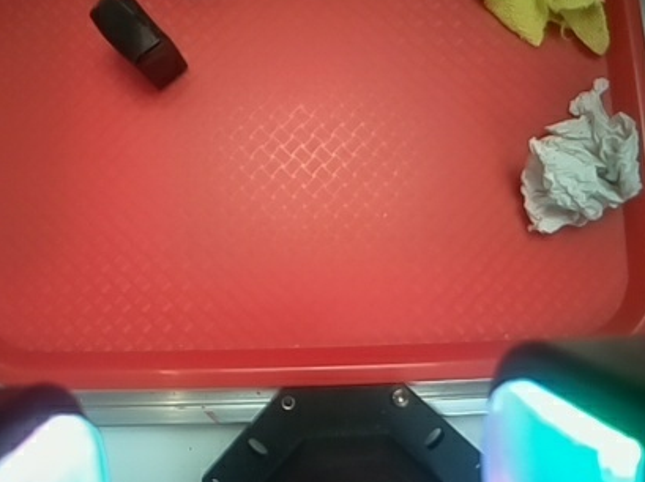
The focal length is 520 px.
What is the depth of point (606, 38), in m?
0.303
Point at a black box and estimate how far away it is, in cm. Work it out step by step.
Location: (137, 38)
Endpoints: (120, 54), (155, 24)
Span in pixels = sqrt((155 - 120)^2 + (54 - 24)^2) = 46 px
Real span: about 2.5 cm
Distance from the camera = focal length * real span / span in pixels = 520 * 2.5 / 46 = 28.3 cm
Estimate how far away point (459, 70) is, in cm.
30.8
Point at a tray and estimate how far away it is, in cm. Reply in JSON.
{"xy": [295, 262], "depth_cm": 29.6}
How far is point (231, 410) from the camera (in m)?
0.294
